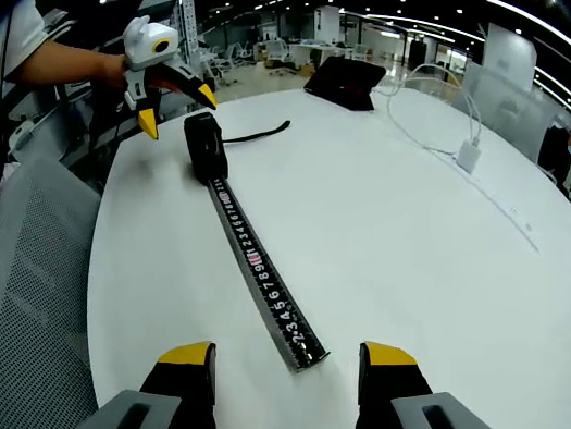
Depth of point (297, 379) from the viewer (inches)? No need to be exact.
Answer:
5
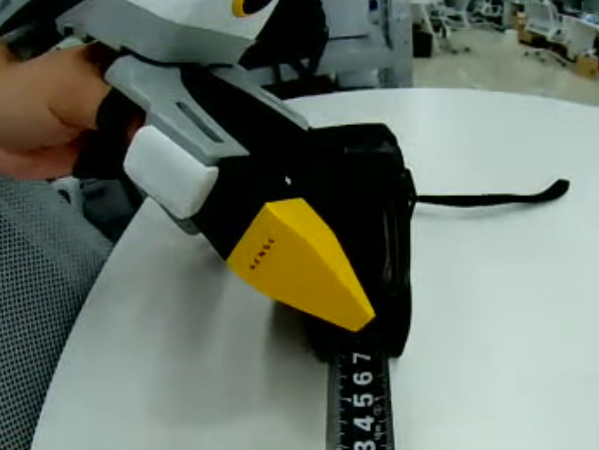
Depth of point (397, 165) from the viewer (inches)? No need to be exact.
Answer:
6
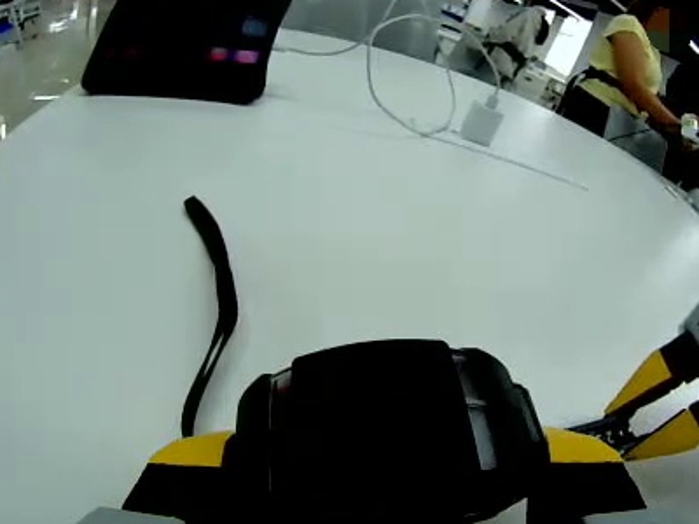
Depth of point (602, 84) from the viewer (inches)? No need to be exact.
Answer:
40
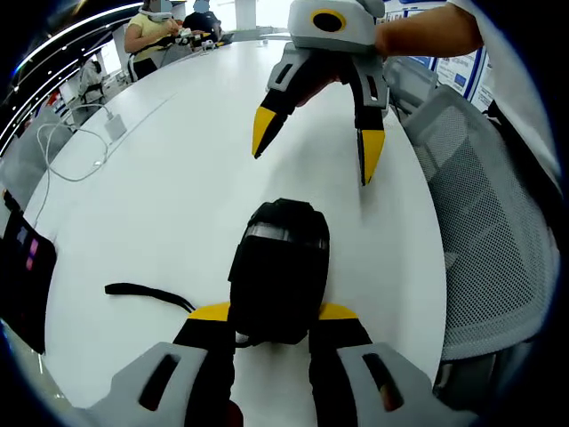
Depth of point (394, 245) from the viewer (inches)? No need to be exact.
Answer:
7
